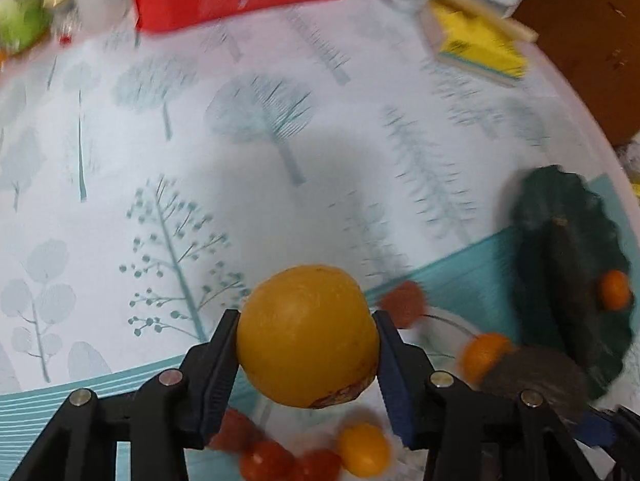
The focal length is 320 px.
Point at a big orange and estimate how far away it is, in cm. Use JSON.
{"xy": [307, 334], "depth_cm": 9.2}
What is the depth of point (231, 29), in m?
0.284
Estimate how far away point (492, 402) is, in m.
0.066
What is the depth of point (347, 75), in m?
0.274
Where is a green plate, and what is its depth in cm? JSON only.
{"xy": [550, 193], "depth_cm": 24.4}
